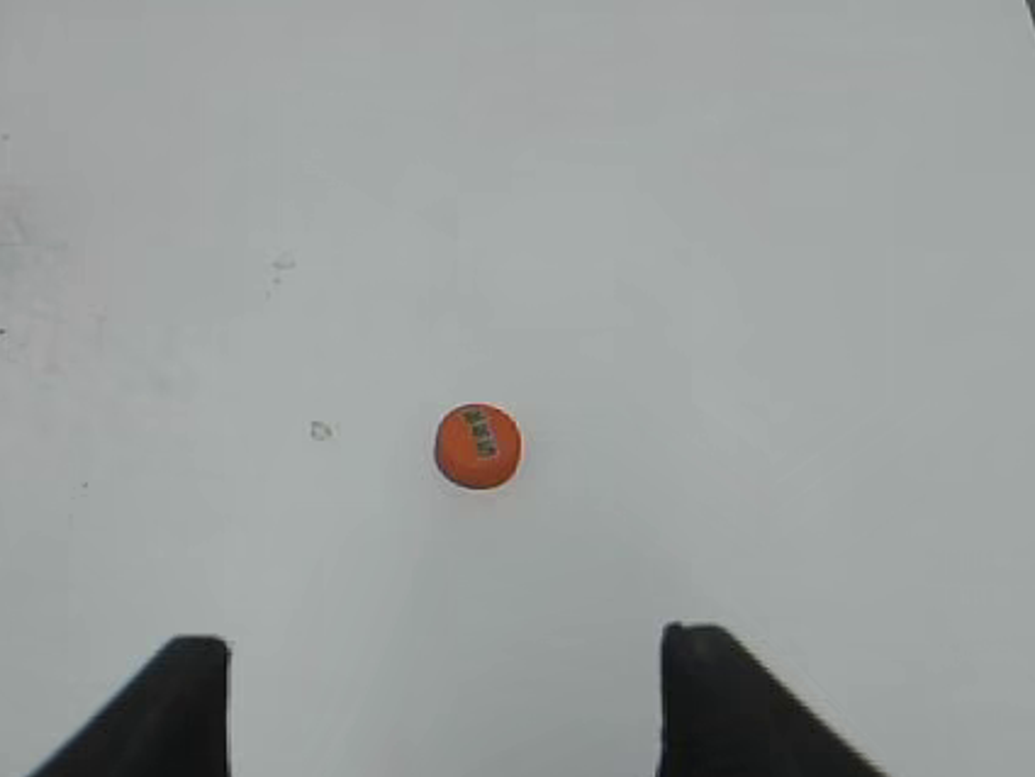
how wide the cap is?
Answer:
Maybe 3cm.
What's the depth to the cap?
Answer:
About 40cm.
